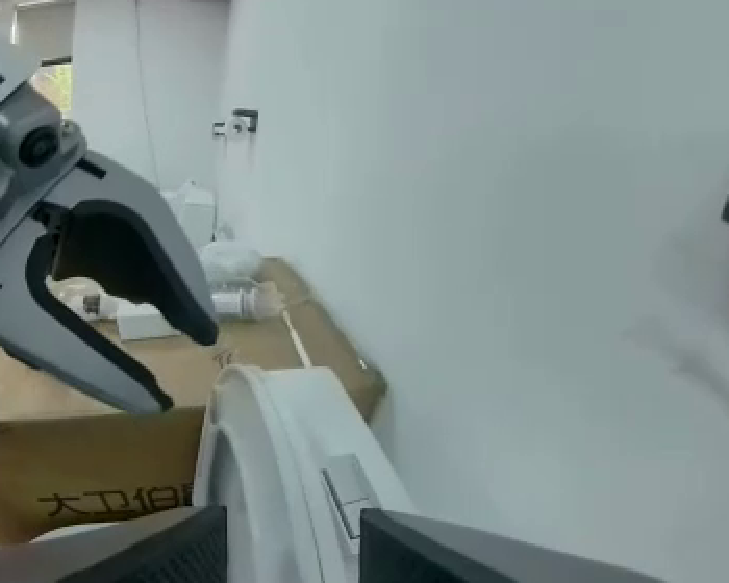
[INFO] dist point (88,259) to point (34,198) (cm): 6.2
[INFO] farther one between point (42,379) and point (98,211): point (42,379)
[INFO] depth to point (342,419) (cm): 30.6
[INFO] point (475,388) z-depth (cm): 35.6
